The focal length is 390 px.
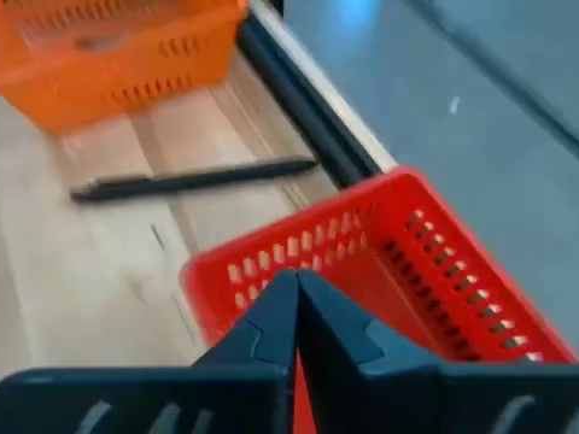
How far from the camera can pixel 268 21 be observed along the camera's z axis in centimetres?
28.1

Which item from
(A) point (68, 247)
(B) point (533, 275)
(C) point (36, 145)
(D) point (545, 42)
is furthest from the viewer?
(D) point (545, 42)

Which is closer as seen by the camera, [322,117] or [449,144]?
[322,117]

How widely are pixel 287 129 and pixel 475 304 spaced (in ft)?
0.489

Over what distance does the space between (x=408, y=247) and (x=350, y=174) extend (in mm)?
56

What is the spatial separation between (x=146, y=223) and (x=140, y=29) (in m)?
0.167

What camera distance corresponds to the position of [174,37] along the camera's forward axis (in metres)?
0.217

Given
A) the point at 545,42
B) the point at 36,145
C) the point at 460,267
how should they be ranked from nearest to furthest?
1. the point at 460,267
2. the point at 36,145
3. the point at 545,42

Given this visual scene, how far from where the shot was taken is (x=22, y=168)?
0.733 ft

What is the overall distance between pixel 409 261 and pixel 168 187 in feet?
0.449

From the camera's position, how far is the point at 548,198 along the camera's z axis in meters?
1.117

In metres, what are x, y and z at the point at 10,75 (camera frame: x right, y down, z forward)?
(-0.143, -0.073, 0.188)

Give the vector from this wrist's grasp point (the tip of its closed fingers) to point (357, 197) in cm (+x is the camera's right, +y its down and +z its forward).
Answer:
(2.6, -2.7, 6.1)

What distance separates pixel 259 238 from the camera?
0.510 feet

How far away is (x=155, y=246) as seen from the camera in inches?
8.16

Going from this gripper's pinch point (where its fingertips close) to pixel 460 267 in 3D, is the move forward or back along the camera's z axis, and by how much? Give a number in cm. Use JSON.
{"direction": "forward", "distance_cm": 6.0}

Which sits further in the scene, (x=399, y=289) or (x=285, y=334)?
(x=399, y=289)

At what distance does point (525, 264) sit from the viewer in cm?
100.4

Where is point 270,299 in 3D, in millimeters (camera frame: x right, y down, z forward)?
(-4, 18, 84)

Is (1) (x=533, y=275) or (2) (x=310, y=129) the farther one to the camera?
(1) (x=533, y=275)

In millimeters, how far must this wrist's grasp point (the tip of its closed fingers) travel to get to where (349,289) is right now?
99

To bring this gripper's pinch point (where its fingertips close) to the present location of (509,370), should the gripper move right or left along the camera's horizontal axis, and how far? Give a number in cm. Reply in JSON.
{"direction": "right", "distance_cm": 1.7}

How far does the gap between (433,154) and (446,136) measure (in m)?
0.089

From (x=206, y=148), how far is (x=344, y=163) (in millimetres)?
85

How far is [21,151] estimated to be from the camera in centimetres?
22.9

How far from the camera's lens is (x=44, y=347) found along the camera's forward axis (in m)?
0.177

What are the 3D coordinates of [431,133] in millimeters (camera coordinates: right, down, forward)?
(417, -248, 1187)
